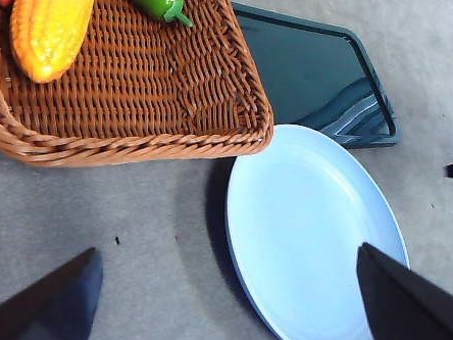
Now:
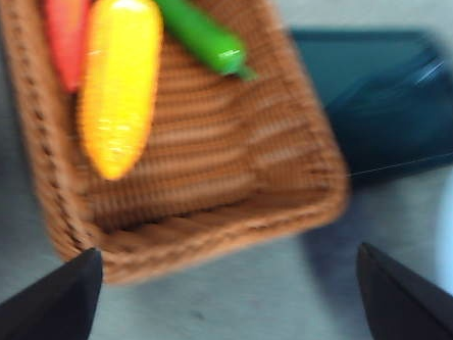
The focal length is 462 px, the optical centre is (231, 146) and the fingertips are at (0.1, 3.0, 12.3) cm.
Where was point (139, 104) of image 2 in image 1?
[75, 11]
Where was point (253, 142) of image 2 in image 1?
[187, 85]
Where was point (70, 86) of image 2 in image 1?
out of view
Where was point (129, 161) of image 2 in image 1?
[60, 64]
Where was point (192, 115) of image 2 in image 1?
[128, 54]
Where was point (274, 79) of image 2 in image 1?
[211, 29]
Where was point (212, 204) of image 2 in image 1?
[143, 134]
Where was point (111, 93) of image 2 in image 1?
out of view
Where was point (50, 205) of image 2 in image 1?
out of view
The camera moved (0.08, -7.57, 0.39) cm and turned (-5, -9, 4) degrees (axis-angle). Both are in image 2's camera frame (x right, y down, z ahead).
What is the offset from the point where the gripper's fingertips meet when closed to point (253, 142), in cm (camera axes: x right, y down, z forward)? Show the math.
Same point in image 1: (187, 85)
Lens distortion: small
Without the rotation = (187, 85) rotated by (5, 9, -4) degrees = (254, 44)
Shift in y = 44 - 142 = -98 px
Pixels from centre = 44 - 146 = -102 px
Depth = (focal length · move down - pixels from centre · move ahead) / shift = (462 · (-7.57) - (-102) · 0.39) / (-98) = (-3497.34 - (-39.78)) / (-98) = -3457.56 / (-98) = 35.3 cm
Right of the camera = (x - centre x) · depth / focal length = (253 - 231) · 35.3 / 462 = 1.7 cm
Down from the camera = (y - centre y) · depth / focal length = (142 - 146) · 35.3 / 462 = -0.3 cm
From the fingertips = (right, down, depth) - fingertips = (1.7, -0.3, 35.3) - (0.1, 3.0, 12.3) = (1.6, -3.3, 23.0) cm
Between the fingers? no
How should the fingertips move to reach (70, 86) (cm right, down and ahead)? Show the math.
Same point in image 1: out of view, so can't triangulate
Depth ≈ 31.0 cm
Right of the camera = (x - centre x) · depth / focal length = (70 - 231) · 31.0 / 462 = -10.8 cm
Down from the camera = (y - centre y) · depth / focal length = (86 - 146) · 31.0 / 462 = -4.0 cm
From the fingertips = (right, down, depth) - fingertips = (-10.8, -4.0, 31.0) - (0.1, 3.0, 12.3) = (-10.9, -7.0, 18.7) cm
Between the fingers? no
